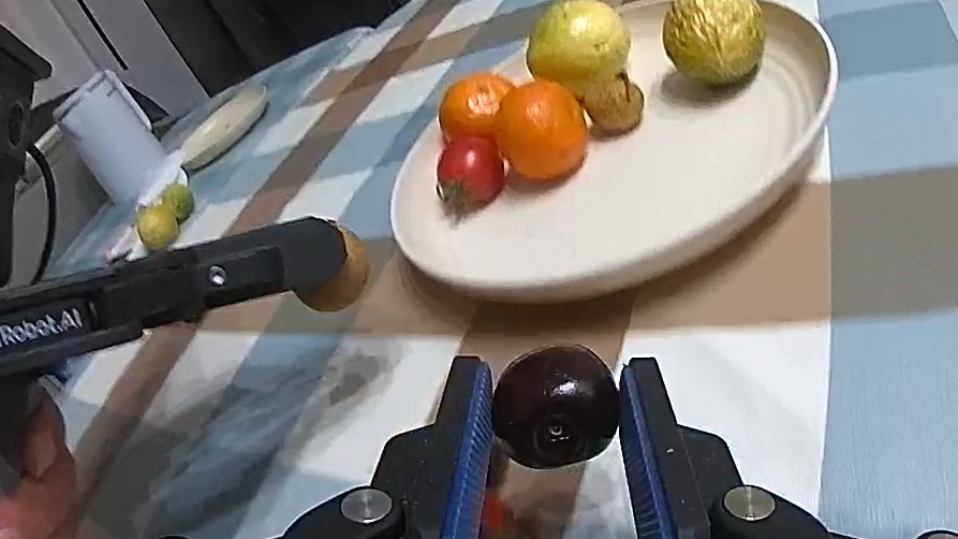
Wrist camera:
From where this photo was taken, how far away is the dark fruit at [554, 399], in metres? 0.12 m
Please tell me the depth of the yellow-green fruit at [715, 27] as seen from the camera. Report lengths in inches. 11 in
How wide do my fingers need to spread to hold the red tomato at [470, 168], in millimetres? 32 mm
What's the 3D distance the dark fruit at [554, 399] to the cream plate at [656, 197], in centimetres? 16 cm
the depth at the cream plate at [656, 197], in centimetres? 27 cm
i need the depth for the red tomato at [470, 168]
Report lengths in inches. 12 in
